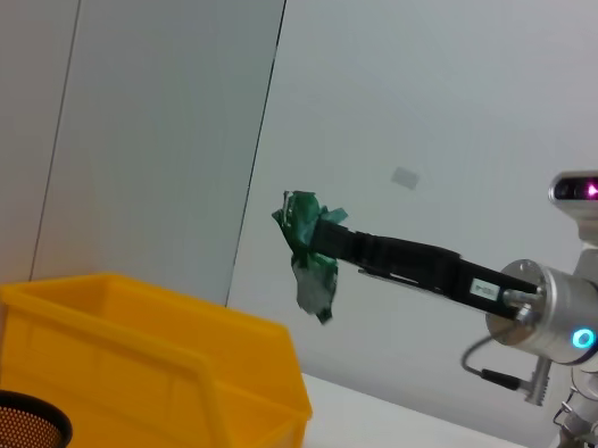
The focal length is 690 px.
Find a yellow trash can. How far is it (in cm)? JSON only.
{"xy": [157, 372], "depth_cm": 46.0}
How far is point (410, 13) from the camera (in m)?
0.84
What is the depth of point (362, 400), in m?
0.79
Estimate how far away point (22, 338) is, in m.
0.51
